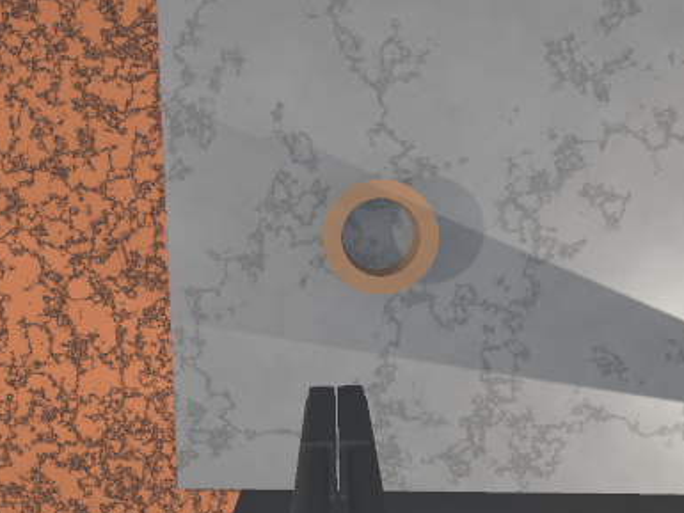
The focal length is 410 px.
Of the pair the surface at x=180, y=23 and the surface at x=567, y=508, the one farther out is the surface at x=567, y=508.
Looking through the camera, the surface at x=4, y=357 is about 54 inches away.
The distance separating the surface at x=4, y=357 and the surface at x=125, y=416 is roughly 17 inches.
Measured in 3D, the distance from the surface at x=645, y=25 to the surface at x=512, y=215 is 9 inches.
